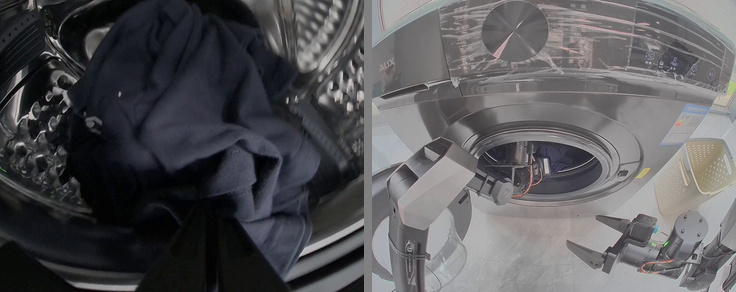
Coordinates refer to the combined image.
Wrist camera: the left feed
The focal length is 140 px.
The scene depth at the point at (333, 177) is 12.3 centimeters.
In this image, the depth of the point at (253, 21) is roughly 11.1 centimeters.
In the comparison between the point at (313, 137) and the point at (116, 13), the closer to the camera is the point at (116, 13).
The point at (327, 165) appears at a camera distance of 13.1 centimeters.
